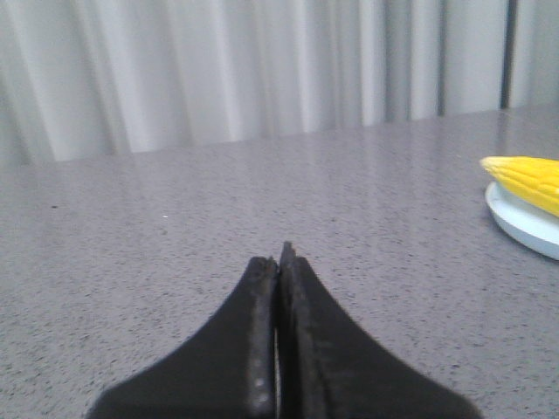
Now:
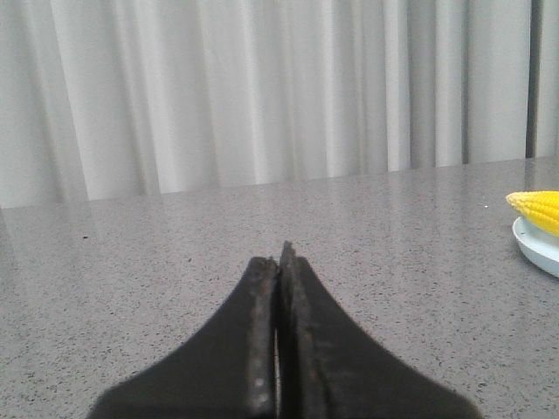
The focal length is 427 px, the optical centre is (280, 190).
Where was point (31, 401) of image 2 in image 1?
[11, 395]
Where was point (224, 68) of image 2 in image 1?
[190, 17]
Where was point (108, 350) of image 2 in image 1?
[86, 337]
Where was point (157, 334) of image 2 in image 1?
[135, 318]
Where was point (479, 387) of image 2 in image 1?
[452, 368]
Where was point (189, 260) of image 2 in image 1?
[165, 233]
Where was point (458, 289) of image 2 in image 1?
[432, 261]
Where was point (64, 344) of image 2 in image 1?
[40, 331]
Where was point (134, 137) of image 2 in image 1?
[98, 93]
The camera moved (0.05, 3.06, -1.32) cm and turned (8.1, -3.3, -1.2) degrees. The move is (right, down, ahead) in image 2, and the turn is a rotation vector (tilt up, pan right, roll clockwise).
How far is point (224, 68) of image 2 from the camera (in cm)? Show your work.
Same point in image 1: (190, 17)
Lens distortion: small
With the camera's turn undone = (190, 17) rotated by (-8.1, 3.3, 1.2) degrees = (222, 84)
Disparity in y = 84 - 68 = 16 px
Pixels from centre = 84 - 190 = -106 px
Depth = (focal length × move down - pixels from centre × move ahead) / disparity = (427 × 3.06 - (-106) × (-1.32)) / 16 = (1306.62 - 139.92) / 16 = 1166.7 / 16 = 72.9 cm
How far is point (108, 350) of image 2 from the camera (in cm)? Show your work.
Same point in image 1: (86, 337)
Lens distortion: small
With the camera's turn undone = (86, 337) rotated by (-8.1, 3.3, 1.2) degrees = (101, 400)
Disparity in y = 400 - 350 = 50 px
Pixels from centre = 400 - 190 = 210 px
Depth = (focal length × move down - pixels from centre × move ahead) / disparity = (427 × 3.06 - 210 × (-1.32)) / 50 = (1306.62 - (-277.2)) / 50 = 1583.82 / 50 = 31.7 cm
